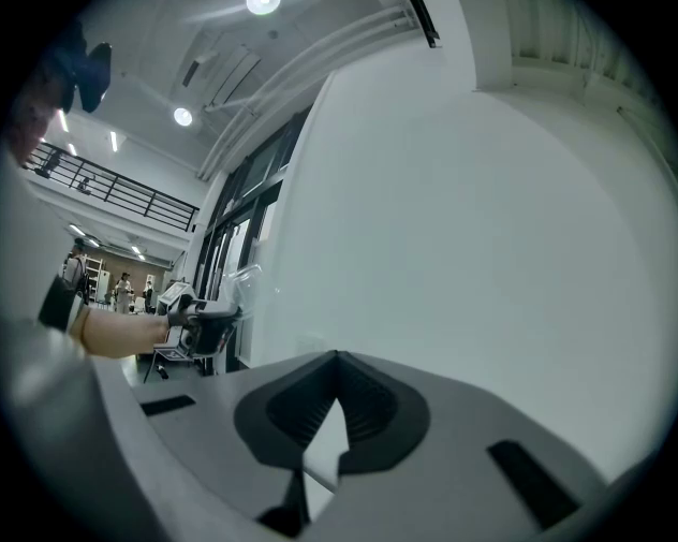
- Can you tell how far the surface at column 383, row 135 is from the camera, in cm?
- 60.1 cm
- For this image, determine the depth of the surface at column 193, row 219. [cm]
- 376.6 cm
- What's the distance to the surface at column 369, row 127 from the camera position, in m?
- 0.662 m
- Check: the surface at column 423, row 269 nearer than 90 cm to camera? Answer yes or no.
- Yes
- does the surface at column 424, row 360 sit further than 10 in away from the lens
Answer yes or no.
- Yes
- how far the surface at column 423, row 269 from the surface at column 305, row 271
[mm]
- 433 mm
